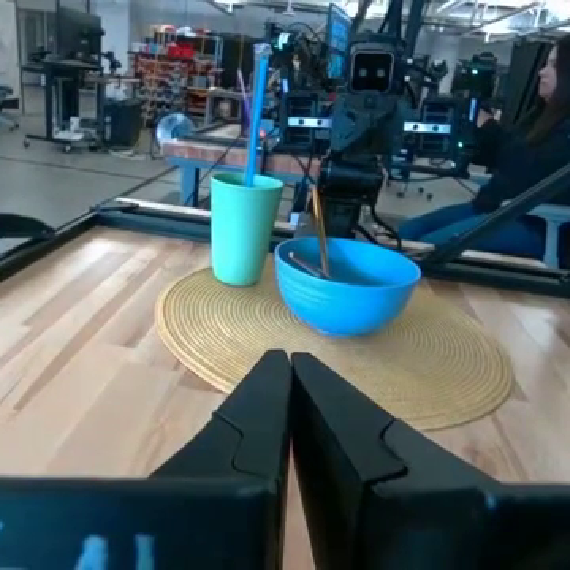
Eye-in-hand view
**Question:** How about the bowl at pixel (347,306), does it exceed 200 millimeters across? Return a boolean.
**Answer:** false

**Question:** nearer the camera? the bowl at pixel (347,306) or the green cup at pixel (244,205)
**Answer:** the bowl

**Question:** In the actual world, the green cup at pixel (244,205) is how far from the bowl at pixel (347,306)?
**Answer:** 17.7 centimeters

